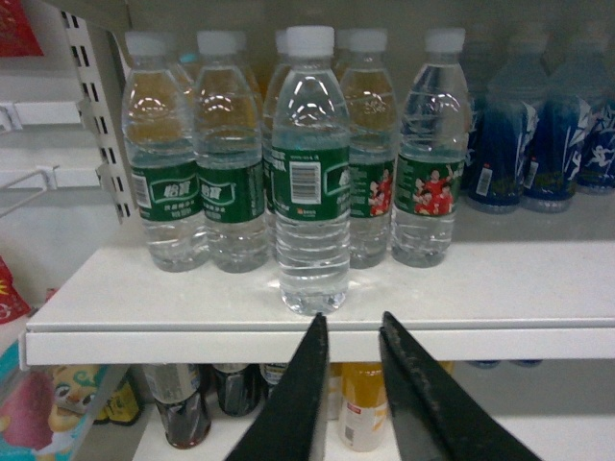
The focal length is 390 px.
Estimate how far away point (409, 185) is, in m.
0.37
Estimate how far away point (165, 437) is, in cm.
55.7
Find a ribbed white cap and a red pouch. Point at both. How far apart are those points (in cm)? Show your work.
Ribbed white cap: pixel (366, 40), depth ≈ 31.2 cm
Red pouch: pixel (13, 306), depth ≈ 69.6 cm
Gap across the image ≈ 65.6 cm
Depth gap = 69.6 − 31.2 = 38.4 cm
Total distance = √(gap across the image² + depth gap²) = √(65.6² + 38.4²) = 76.0 cm
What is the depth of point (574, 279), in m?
0.39
